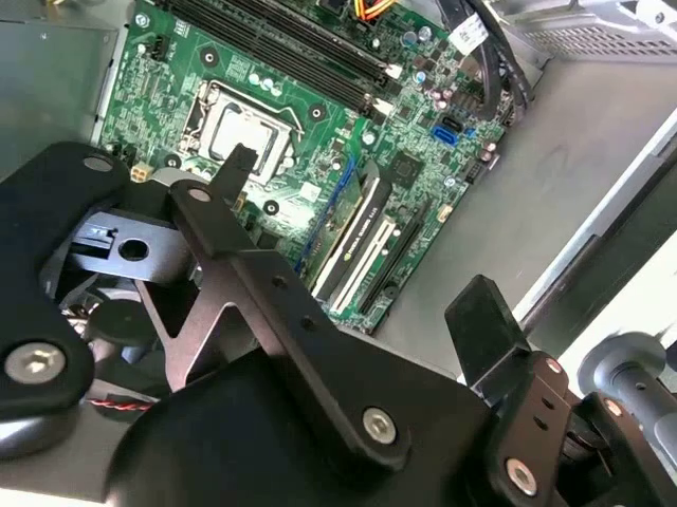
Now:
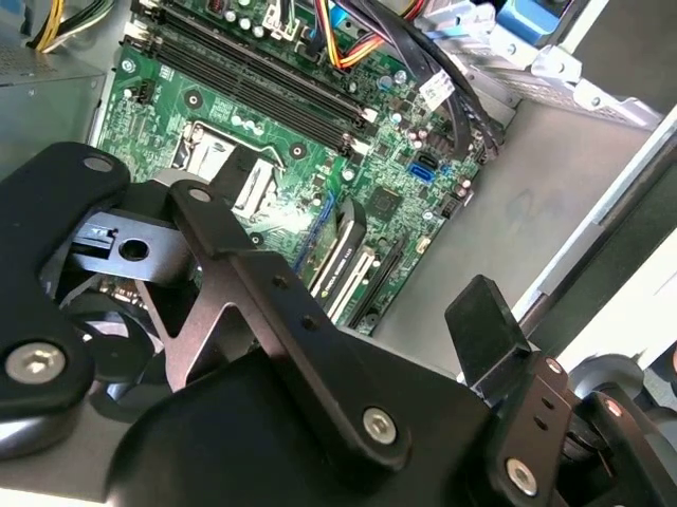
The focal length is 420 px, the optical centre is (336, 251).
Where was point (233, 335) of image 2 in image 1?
on the gripper
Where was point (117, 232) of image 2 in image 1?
on the gripper
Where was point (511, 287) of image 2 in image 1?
hidden
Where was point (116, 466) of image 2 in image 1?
on the gripper
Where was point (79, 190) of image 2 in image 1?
on the gripper
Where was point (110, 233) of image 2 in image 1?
on the gripper
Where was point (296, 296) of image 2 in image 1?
on the gripper
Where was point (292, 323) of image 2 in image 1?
on the gripper
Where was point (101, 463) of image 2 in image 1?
on the gripper
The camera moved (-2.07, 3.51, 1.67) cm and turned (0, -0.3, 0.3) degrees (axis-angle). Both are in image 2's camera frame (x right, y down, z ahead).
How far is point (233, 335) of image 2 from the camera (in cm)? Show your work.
In image 1: it moves with the camera, so can't triangulate
Depth by eye ≈ 8.8 cm
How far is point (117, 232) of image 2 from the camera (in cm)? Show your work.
In image 1: it moves with the camera, so can't triangulate
Depth by eye ≈ 9.0 cm
